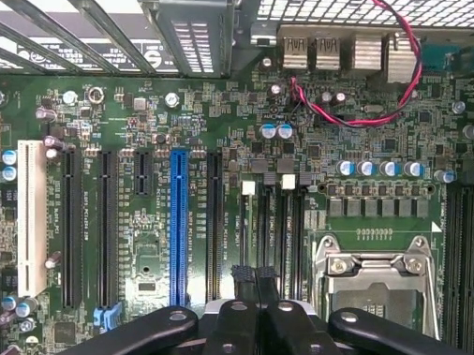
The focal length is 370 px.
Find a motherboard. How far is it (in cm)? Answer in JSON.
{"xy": [137, 186], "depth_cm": 20.7}
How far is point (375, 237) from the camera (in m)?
0.221
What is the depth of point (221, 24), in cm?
12.5
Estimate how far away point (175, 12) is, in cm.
11.3
